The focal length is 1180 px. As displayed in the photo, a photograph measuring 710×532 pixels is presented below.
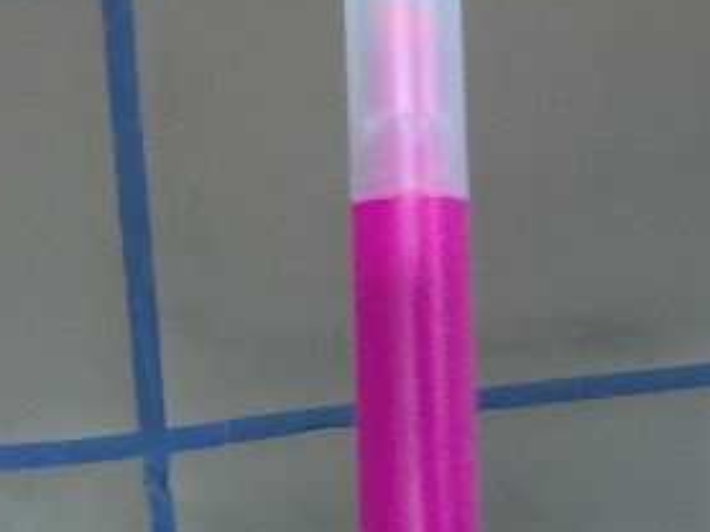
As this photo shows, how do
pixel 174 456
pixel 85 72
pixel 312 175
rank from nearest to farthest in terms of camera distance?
1. pixel 85 72
2. pixel 312 175
3. pixel 174 456

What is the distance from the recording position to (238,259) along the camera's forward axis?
406 mm

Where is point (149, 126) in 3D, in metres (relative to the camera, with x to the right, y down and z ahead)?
(-0.067, -0.046, 0.383)

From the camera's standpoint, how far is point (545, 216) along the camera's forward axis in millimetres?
423

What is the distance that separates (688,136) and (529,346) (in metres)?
0.10

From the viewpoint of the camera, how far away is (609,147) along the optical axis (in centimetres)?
41.8

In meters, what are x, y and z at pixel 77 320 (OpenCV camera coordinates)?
(-0.095, 0.019, 0.404)

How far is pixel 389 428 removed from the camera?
0.15 m

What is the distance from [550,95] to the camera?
0.41 metres

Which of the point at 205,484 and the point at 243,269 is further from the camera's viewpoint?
the point at 205,484

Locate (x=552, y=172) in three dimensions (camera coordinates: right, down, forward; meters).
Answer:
(0.070, -0.033, 0.417)

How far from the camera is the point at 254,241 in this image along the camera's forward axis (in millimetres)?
405

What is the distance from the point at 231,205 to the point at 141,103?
0.05 metres

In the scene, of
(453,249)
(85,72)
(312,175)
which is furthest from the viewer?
(312,175)

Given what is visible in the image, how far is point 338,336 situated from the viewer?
1.393 ft

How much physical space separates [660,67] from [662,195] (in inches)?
1.88

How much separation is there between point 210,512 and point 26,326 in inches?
3.95

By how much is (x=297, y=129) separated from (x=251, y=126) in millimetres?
16

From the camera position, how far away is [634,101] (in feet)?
1.35

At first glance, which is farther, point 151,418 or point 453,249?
point 151,418

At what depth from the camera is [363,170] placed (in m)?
0.16
